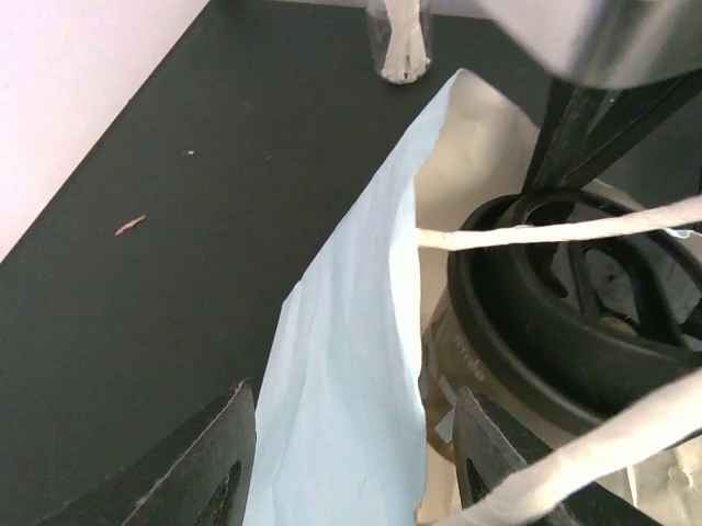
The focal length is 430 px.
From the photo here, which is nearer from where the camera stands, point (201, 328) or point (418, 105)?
point (201, 328)

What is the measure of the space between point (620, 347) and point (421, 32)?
500 mm

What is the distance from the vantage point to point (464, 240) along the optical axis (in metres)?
0.118

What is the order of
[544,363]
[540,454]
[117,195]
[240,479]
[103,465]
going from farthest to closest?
1. [117,195]
2. [103,465]
3. [544,363]
4. [240,479]
5. [540,454]

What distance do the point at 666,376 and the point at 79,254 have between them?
0.577 meters

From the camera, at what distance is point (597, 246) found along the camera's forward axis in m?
0.134

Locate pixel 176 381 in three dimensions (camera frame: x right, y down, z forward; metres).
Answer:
(-0.171, 0.113, 0.417)

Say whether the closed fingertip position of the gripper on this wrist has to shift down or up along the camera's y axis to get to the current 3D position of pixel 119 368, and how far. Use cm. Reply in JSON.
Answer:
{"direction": "down", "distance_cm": 7.2}

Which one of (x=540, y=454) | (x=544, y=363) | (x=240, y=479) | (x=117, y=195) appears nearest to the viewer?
(x=540, y=454)

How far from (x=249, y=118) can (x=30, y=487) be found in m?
0.463

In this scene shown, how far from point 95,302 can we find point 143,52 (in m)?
0.411

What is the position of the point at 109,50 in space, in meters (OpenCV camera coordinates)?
(-0.345, -0.306, 0.604)

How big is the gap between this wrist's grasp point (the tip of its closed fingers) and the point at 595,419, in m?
0.061

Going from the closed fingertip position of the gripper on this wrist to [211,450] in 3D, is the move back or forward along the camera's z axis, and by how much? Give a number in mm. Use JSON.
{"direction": "back", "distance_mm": 27}

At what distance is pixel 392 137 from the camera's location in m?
0.505

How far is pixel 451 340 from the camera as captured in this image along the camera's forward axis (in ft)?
0.451

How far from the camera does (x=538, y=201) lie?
135mm

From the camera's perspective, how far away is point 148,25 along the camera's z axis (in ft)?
2.134

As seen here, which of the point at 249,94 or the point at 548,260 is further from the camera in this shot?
the point at 249,94

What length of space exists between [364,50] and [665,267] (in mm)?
548

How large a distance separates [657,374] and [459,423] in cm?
5.2

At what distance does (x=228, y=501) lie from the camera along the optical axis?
8.1cm

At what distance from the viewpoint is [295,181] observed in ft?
1.645

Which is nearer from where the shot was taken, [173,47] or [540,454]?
[540,454]

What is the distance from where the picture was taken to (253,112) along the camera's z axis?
22.36 inches

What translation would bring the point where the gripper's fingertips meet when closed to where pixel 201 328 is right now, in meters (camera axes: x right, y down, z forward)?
(-0.154, 0.030, 0.342)

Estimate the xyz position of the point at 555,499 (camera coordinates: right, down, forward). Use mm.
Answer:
(25, 29, 53)
